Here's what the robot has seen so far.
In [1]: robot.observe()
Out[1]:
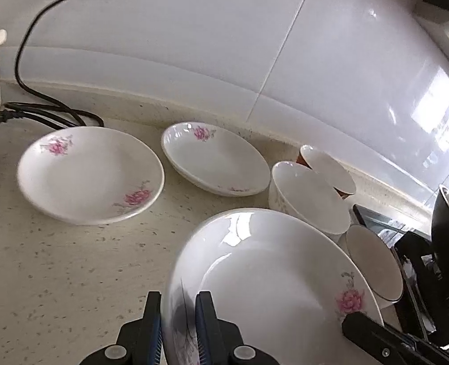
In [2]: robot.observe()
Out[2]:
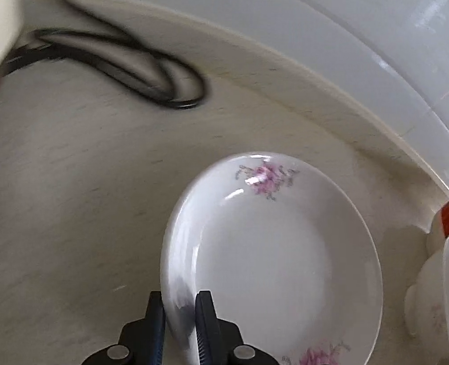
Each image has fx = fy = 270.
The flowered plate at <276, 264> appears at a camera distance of fifteen centimetres.
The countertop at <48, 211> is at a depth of twelve centimetres.
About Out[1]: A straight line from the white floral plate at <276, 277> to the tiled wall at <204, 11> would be thirty-two centimetres long.
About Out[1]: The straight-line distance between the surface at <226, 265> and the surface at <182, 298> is four centimetres.
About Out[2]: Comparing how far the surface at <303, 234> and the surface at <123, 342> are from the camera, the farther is the surface at <303, 234>.
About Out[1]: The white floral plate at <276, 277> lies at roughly fifteen centimetres from the camera.
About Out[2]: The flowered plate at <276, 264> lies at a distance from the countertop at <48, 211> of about thirteen centimetres.
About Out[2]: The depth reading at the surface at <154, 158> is sixteen centimetres.
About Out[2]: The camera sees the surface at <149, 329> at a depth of eight centimetres.
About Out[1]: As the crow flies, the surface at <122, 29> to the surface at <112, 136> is fifteen centimetres.
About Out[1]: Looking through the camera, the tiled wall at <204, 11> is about thirty-one centimetres away.
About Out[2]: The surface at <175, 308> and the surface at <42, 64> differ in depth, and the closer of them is the surface at <175, 308>.
